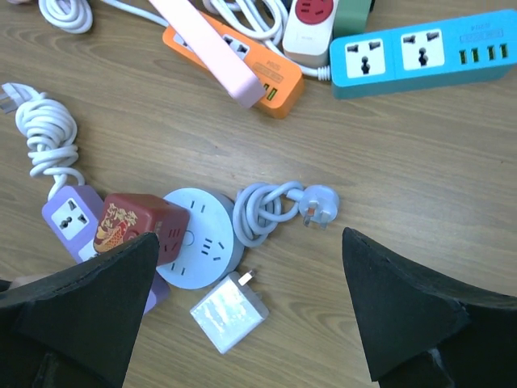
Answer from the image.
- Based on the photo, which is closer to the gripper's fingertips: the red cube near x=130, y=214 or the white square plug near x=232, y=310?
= red cube
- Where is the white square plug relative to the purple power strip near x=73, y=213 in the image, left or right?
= right
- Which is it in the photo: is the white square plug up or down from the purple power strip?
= down
